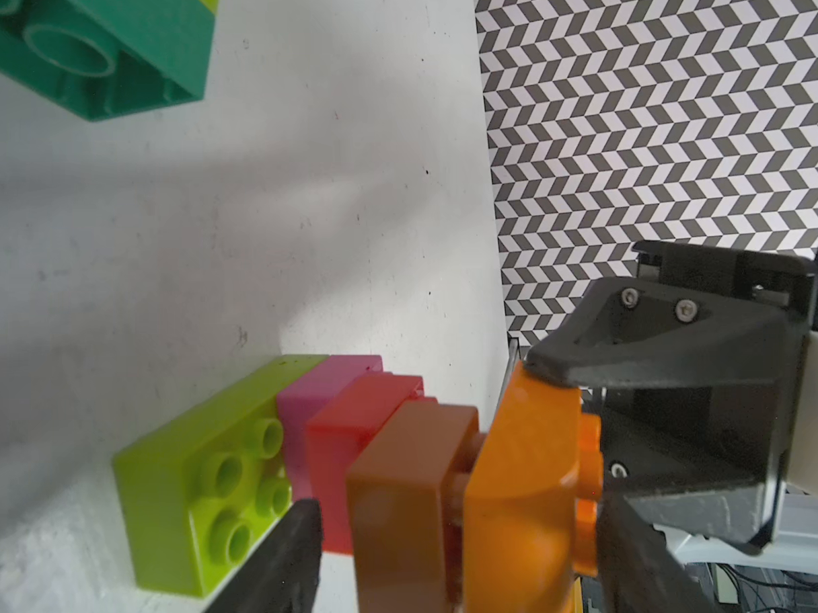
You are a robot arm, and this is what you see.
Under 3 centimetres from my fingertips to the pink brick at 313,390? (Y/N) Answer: N
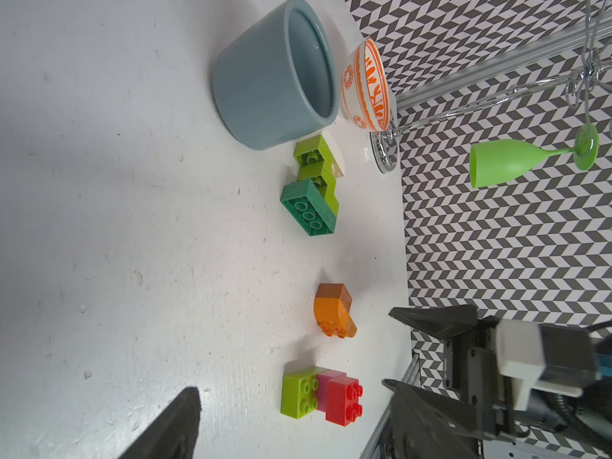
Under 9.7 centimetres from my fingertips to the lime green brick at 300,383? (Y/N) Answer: N
